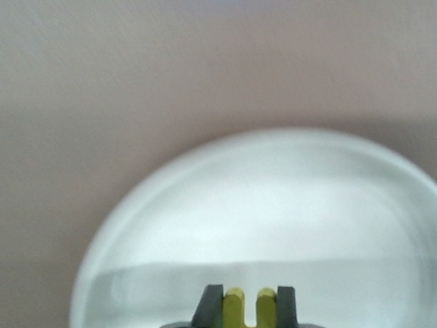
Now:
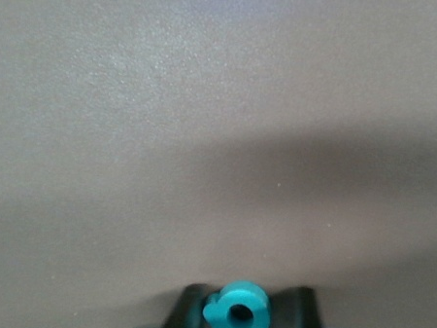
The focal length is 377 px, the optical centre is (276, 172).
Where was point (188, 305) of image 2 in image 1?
on the gripper
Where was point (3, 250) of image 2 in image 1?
out of view
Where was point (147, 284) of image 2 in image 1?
out of view
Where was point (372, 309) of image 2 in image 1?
out of view
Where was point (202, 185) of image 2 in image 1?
out of view
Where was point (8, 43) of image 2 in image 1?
out of view
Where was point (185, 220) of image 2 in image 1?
out of view
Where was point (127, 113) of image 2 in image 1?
out of view
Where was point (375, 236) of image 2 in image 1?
out of view
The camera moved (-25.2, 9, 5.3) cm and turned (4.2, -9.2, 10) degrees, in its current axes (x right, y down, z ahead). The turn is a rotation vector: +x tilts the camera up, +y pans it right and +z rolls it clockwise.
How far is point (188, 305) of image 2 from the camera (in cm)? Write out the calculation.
Match in image 1: it moves with the camera, so can't triangulate
Depth: about 14.3 cm
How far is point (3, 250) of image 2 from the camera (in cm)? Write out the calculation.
Match in image 1: out of view, so can't triangulate
Depth: about 15.5 cm
